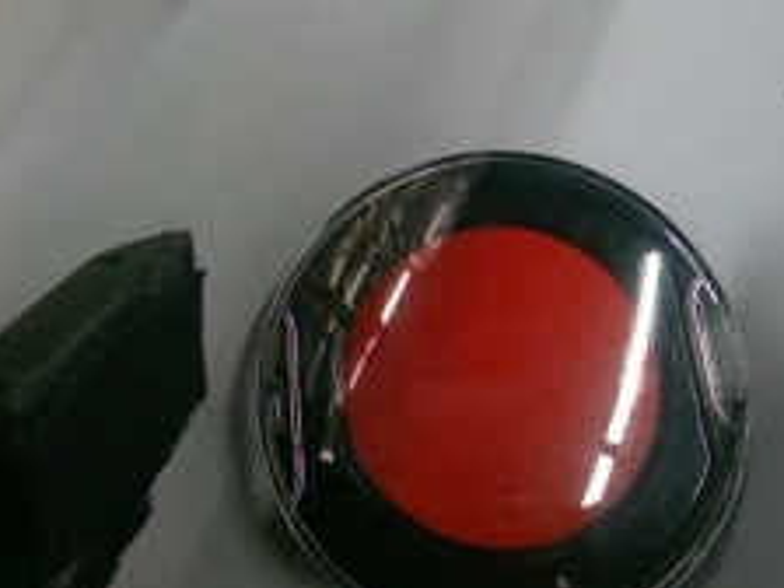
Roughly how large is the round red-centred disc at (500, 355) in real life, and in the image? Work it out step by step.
Actual span ≈ 4.1 cm
Edge pixels: (500, 229), (500, 547)
Span in pixels = 547 - 229 = 318 px
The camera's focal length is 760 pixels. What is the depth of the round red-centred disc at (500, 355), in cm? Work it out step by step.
Distance = focal length · actual span / span in pixels = 760 · 4.1 / 318 = 9.8 cm
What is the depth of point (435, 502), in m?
0.093
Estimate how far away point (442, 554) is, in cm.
9.1
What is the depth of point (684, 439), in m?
0.096
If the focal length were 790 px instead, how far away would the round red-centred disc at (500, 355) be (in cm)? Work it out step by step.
Distance = focal length · actual span / span in pixels = 790 · 4.1 / 318 = 10.2 cm
